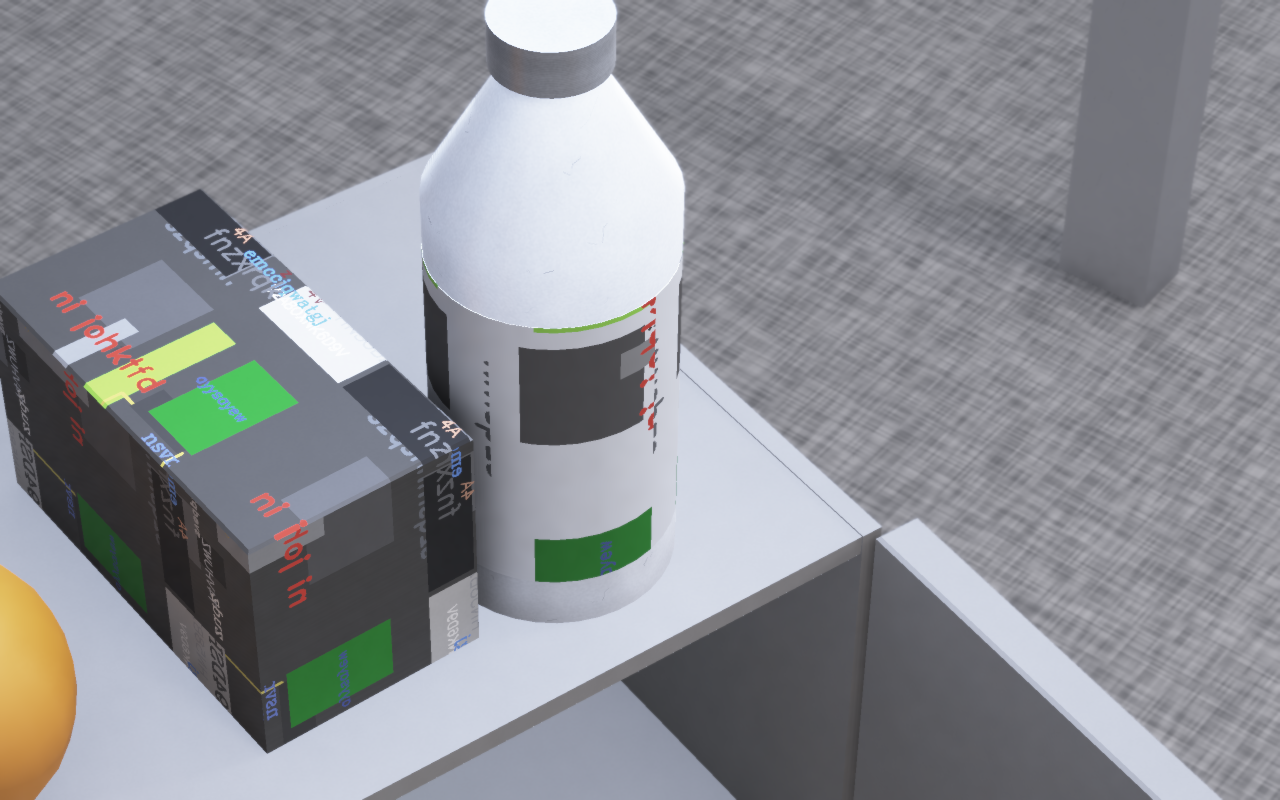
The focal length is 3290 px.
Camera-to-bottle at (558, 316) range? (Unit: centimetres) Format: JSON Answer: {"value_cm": 77.1}
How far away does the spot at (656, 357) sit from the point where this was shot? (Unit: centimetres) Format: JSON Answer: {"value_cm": 79.7}
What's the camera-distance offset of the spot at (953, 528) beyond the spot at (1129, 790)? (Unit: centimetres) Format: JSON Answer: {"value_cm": 174.7}
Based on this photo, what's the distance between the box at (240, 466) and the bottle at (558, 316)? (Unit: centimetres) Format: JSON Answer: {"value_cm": 8.4}
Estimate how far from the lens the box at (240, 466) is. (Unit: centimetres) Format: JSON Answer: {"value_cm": 78.1}
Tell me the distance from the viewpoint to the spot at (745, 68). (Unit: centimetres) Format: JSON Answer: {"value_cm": 299.0}
